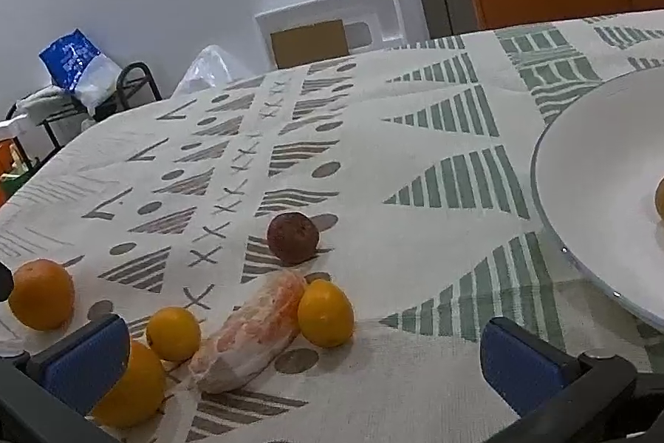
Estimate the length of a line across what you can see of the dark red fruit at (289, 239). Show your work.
Actual size ~ 2.7 cm
Opposite edges: (265, 239), (319, 239)
Size in pixels = 319 - 265 = 54 px
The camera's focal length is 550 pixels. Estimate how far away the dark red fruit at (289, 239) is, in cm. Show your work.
Depth = focal length * actual size / size in pixels = 550 * 2.7 / 54 = 27.5 cm
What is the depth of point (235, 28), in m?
1.808
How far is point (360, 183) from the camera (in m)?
0.315
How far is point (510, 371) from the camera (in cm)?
11.1
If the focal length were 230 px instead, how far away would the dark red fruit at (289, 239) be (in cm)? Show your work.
Depth = focal length * actual size / size in pixels = 230 * 2.7 / 54 = 11.5 cm
